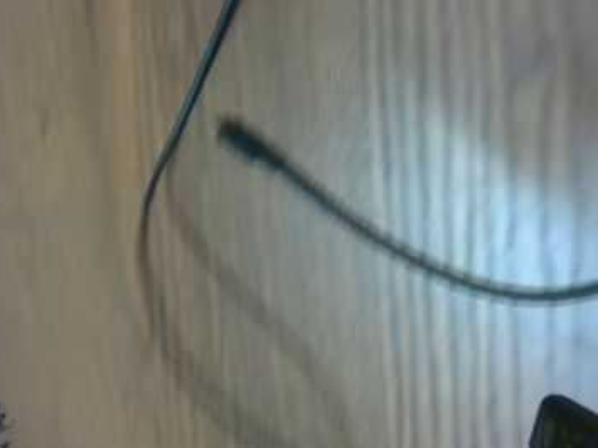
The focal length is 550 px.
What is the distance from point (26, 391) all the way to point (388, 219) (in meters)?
0.346

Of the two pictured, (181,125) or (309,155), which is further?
(181,125)

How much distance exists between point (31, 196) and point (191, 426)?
0.188 metres

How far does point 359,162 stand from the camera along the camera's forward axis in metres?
0.239

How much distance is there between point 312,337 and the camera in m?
0.273

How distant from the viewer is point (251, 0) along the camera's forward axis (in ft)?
0.806

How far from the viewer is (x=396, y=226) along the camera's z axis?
237 millimetres

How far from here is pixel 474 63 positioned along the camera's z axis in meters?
0.207

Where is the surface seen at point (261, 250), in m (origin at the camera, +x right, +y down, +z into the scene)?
(-0.019, 0.013, 0.276)

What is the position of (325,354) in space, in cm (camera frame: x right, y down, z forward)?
(1.3, 6.4, 27.1)

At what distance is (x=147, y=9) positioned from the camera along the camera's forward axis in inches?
10.87

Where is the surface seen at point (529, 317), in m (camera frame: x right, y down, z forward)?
(0.090, 0.036, 0.218)

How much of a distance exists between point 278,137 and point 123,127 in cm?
10.3

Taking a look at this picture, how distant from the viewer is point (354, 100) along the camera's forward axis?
0.766 ft

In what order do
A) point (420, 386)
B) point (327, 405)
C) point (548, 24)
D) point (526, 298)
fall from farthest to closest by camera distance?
point (327, 405)
point (420, 386)
point (526, 298)
point (548, 24)

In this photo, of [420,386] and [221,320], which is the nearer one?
[420,386]

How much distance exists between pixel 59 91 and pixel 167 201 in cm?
10.3

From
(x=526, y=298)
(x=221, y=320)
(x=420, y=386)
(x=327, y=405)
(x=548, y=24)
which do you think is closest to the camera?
(x=548, y=24)

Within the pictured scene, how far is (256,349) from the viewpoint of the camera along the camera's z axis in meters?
0.293

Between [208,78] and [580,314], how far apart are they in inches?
7.57

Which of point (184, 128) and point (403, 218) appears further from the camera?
point (184, 128)

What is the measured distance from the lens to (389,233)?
0.785 ft

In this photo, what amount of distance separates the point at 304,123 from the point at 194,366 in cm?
16.2
